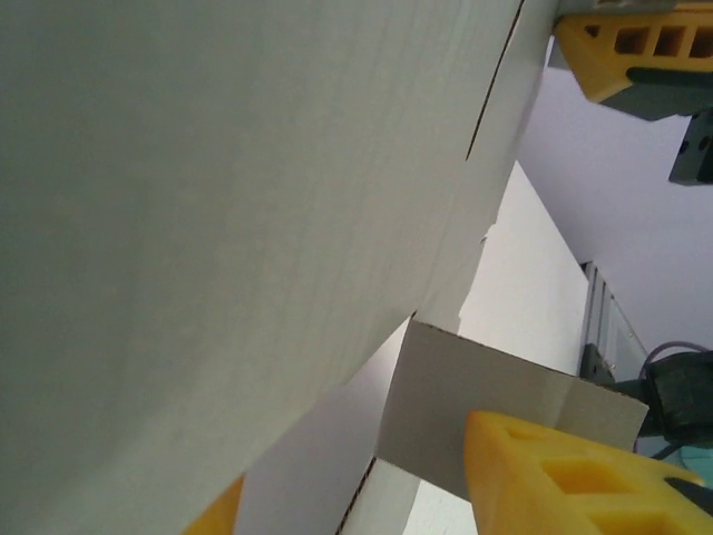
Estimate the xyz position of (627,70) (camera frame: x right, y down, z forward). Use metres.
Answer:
(0.099, -0.071, 0.156)

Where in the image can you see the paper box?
(224, 201)

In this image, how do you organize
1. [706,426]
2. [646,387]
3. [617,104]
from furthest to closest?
[646,387] → [706,426] → [617,104]

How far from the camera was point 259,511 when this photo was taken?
0.21m

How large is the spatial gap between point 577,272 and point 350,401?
0.52 meters

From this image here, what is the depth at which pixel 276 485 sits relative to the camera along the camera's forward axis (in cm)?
22.2

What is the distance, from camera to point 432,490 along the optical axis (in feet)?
0.97

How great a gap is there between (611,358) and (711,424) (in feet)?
0.68

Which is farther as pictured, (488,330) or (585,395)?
(488,330)

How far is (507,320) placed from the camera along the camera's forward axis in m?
0.45

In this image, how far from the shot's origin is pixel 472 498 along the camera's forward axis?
0.289 ft

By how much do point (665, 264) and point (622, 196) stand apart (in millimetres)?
132

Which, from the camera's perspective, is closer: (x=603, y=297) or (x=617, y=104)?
(x=617, y=104)

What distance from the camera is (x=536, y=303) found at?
0.52 metres

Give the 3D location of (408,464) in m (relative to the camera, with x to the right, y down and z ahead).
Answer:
(0.013, 0.046, 0.101)

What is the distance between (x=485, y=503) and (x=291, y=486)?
0.17 metres

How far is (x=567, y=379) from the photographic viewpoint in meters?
0.09

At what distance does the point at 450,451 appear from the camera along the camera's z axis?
9.6 centimetres
